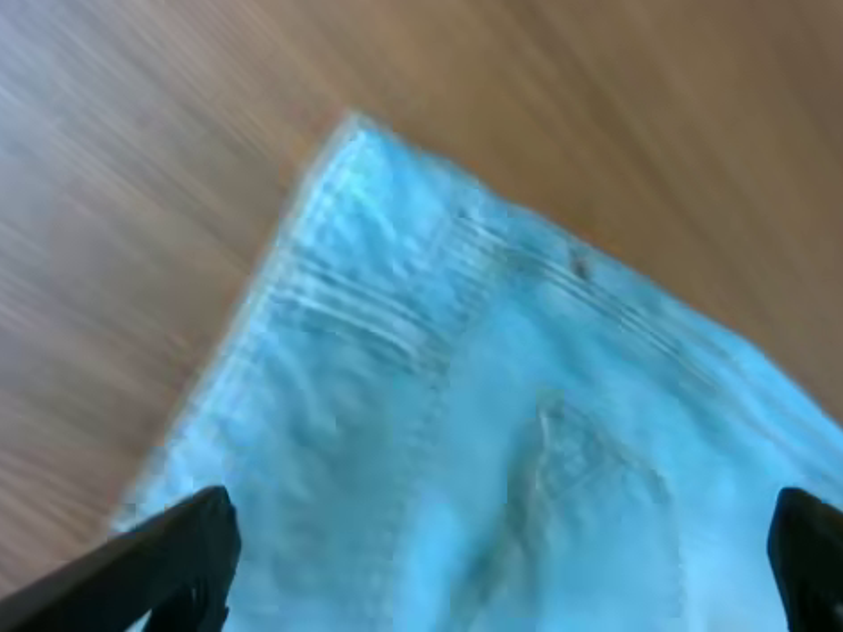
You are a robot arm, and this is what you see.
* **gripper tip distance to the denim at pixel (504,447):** 6 inches
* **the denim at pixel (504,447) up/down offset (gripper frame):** 4 inches down
